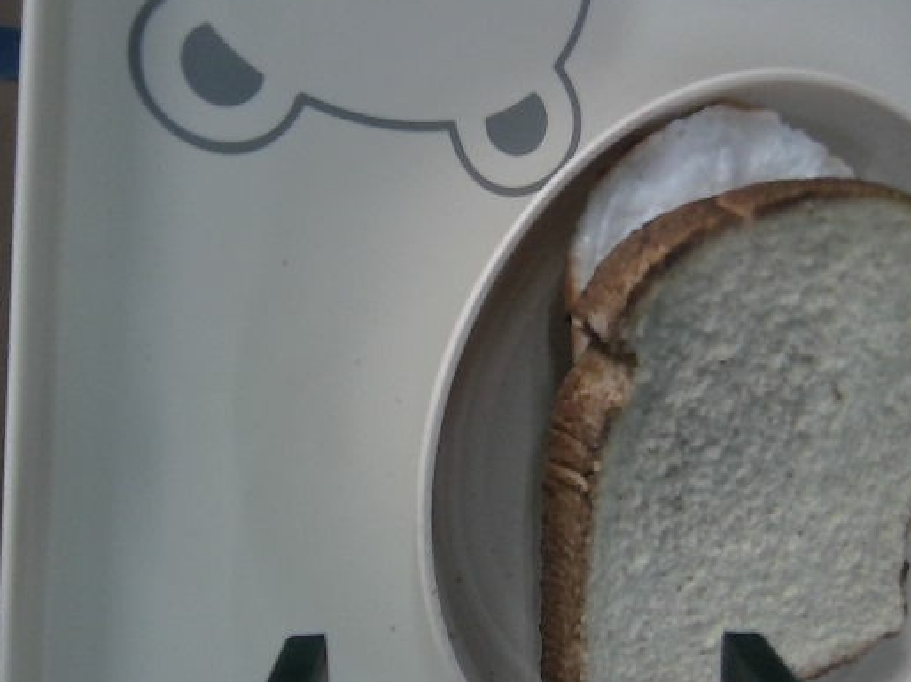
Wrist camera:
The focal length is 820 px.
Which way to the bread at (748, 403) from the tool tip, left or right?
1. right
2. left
1
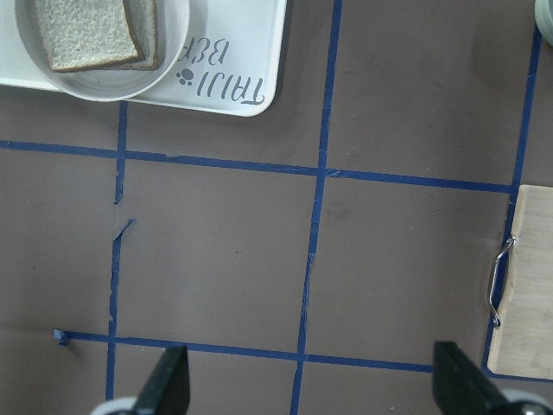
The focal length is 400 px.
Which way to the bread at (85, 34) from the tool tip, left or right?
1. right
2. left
2
